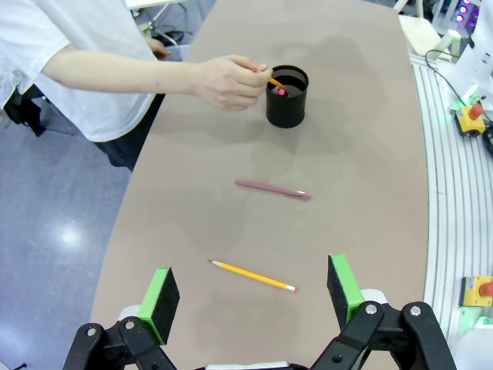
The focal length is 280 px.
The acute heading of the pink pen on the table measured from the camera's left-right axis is 15°.
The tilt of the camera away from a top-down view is 23°.
